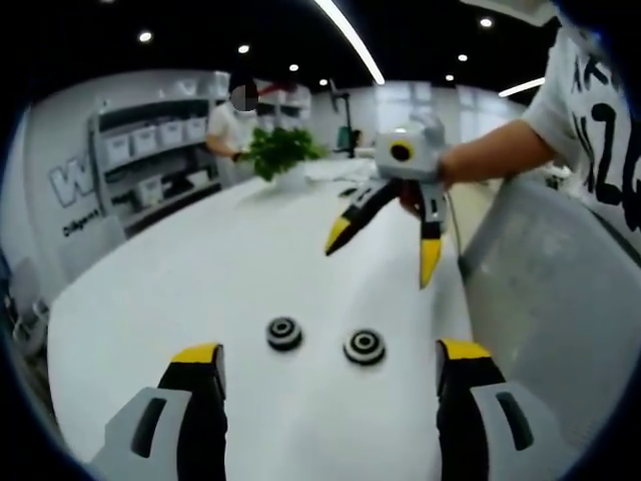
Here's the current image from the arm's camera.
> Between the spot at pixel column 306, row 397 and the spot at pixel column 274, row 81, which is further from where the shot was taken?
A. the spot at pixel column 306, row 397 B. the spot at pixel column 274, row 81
B
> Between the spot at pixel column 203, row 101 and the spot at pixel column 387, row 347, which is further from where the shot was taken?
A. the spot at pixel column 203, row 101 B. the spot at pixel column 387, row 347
A
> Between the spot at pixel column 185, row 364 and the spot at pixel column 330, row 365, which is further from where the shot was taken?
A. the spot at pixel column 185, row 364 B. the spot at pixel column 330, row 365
B
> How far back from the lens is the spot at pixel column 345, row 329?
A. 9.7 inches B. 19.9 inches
A
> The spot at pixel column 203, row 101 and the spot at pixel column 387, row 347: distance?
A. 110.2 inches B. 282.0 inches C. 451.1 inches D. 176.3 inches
A
